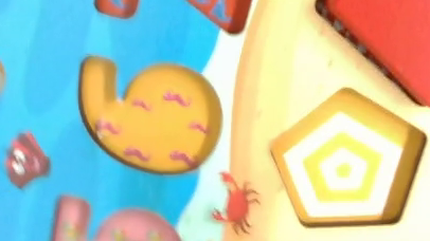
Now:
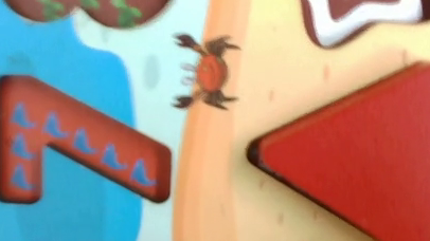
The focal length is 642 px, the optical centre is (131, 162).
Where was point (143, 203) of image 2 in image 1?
[219, 33]
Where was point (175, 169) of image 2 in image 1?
[253, 7]
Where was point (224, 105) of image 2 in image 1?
out of view
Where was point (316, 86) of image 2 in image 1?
out of view
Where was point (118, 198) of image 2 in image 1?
[199, 25]
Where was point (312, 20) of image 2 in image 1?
out of view
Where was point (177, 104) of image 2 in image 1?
out of view
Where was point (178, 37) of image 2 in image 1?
out of view
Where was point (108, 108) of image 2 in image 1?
out of view
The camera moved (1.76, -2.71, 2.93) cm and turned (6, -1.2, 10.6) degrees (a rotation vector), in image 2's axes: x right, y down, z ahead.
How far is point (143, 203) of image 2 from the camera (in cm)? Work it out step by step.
Match in image 1: (219, 33)
Lens distortion: small
With the camera's turn undone = (219, 33) rotated by (-6, 1.2, -10.6) degrees = (212, 86)
Parallax in y = 86 - 203 = -117 px
Pixels from centre = 86 - 162 = -76 px
Depth = (focal length * move down - pixels from centre * move ahead) / parallax = (642 * (-2.71) - (-76) * 2.93) / (-117) = (-1739.82 - (-222.68)) / (-117) = -1517.14 / (-117) = 13.0 cm
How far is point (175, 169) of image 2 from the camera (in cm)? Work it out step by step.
Match in image 1: (253, 7)
Lens distortion: small
With the camera's turn undone = (253, 7) rotated by (-6, 1.2, -10.6) degrees = (240, 55)
Parallax in y = 55 - 169 = -114 px
Pixels from centre = 55 - 162 = -107 px
Depth = (focal length * move down - pixels from centre * move ahead) / parallax = (642 * (-2.71) - (-107) * 2.93) / (-114) = (-1739.82 - (-313.51)) / (-114) = -1426.31 / (-114) = 12.5 cm
